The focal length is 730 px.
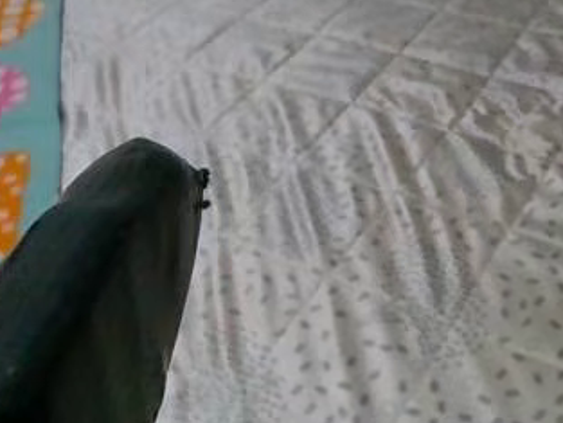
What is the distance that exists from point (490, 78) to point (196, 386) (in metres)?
0.388

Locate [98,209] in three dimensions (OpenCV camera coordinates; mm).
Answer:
(-19, 0, 80)

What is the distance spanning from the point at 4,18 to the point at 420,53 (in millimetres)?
467

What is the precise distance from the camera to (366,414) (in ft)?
1.436

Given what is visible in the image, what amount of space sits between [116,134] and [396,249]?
284mm

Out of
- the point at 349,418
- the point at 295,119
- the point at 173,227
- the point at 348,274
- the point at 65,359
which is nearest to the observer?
the point at 65,359

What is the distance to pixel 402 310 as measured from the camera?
487 mm

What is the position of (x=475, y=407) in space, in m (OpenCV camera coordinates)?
(0.115, 0.115, 0.430)

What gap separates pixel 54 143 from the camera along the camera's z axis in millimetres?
669

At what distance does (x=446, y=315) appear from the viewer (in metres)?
0.479

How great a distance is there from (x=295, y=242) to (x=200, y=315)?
0.088 meters

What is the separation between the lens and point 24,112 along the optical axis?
709mm

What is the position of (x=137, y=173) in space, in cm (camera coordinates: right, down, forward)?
(-1.6, -0.5, 8.8)

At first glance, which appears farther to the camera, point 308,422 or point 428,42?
point 428,42

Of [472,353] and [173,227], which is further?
[472,353]

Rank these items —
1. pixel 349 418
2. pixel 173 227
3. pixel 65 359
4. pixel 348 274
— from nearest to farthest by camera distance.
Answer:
pixel 65 359
pixel 173 227
pixel 349 418
pixel 348 274

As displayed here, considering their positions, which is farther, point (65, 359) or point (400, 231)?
point (400, 231)

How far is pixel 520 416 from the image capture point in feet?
1.381

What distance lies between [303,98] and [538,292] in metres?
0.294

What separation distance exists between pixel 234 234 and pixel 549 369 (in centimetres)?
24.4

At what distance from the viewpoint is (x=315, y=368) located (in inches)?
18.35

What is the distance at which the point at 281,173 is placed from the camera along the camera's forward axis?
601 mm

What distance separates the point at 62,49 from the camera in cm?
78.5
